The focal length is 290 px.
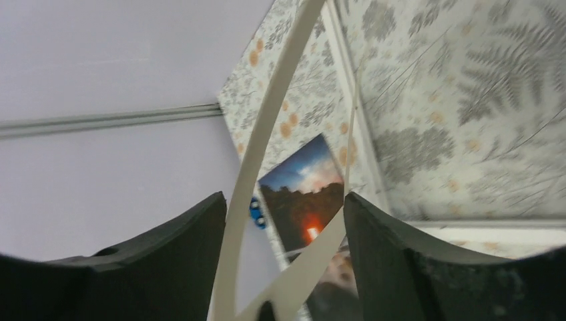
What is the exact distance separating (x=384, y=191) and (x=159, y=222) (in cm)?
55.8

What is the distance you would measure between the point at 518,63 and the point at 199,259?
38.6 centimetres

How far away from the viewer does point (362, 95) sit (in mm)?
483

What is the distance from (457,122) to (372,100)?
5.31 inches

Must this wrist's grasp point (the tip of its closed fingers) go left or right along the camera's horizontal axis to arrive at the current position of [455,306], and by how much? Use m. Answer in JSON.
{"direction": "right", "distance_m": 0.033}

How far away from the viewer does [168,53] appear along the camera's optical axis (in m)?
0.630

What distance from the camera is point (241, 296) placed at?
76.4 centimetres

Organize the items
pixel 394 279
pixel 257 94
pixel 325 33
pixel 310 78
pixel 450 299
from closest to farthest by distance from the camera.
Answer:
pixel 450 299 < pixel 394 279 < pixel 325 33 < pixel 310 78 < pixel 257 94

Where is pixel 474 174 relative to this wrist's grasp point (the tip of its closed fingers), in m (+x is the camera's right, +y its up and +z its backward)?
(0.246, 0.004, -0.223)

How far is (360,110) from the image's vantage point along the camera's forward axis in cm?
48.1

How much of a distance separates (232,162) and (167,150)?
19.3 cm

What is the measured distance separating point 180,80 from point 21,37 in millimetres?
321

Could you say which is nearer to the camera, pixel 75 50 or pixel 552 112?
pixel 552 112

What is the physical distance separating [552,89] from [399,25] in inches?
7.92

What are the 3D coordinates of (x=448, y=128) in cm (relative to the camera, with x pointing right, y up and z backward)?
(21.9, 4.7, -38.7)

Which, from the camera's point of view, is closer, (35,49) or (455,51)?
(455,51)

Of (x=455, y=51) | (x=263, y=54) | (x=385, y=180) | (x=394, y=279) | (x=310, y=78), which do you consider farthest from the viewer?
(x=263, y=54)

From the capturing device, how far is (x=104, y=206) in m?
0.683

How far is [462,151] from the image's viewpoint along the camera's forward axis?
37.7 centimetres

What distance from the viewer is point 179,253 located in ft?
0.285

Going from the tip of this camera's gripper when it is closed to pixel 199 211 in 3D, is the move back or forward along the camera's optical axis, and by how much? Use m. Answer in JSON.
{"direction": "back", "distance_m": 0.035}

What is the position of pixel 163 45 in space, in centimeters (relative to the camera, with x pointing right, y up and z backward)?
(-25.7, 24.7, -60.2)

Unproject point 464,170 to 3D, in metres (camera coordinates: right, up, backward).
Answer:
(0.237, -0.008, -0.381)

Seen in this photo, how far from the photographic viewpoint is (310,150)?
0.604m

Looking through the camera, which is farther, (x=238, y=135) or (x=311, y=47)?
(x=238, y=135)

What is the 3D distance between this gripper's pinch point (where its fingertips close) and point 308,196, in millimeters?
499

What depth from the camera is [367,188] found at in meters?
0.511
